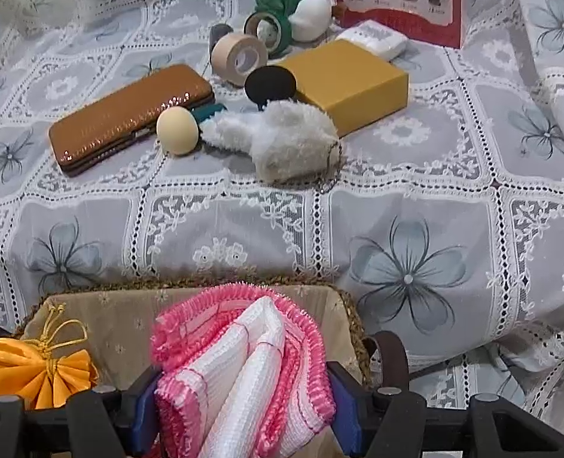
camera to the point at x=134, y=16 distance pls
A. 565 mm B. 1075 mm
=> A.
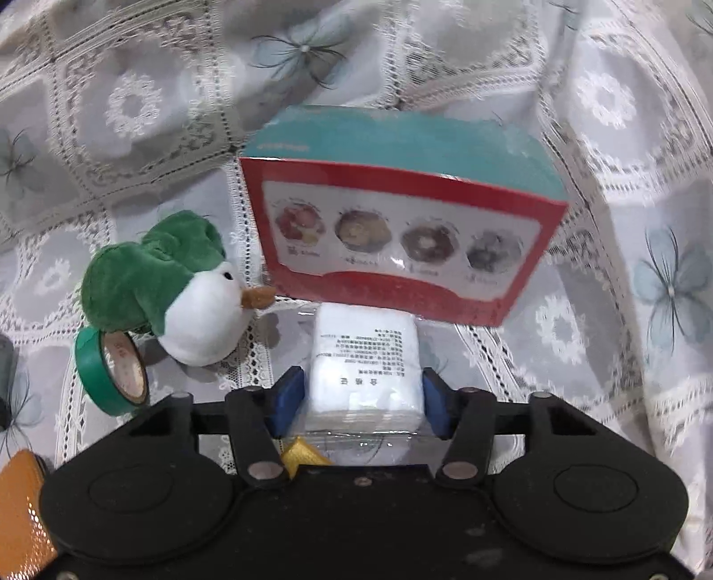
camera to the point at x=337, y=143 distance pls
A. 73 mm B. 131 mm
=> B.
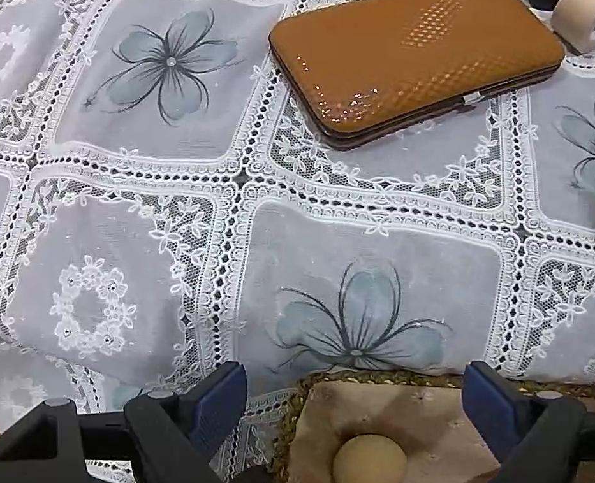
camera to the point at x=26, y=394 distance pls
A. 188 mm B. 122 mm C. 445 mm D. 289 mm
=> D.
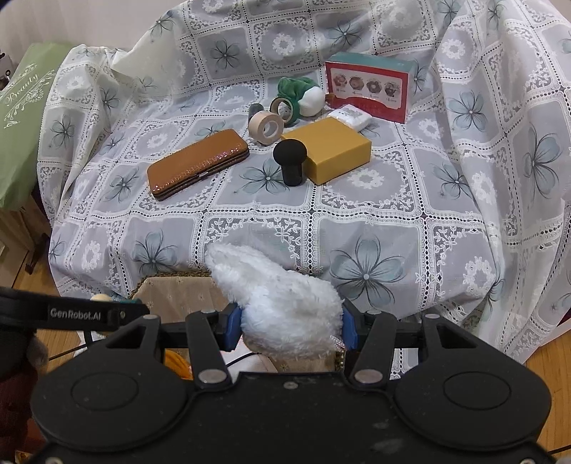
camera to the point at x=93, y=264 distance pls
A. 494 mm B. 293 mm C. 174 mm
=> B.
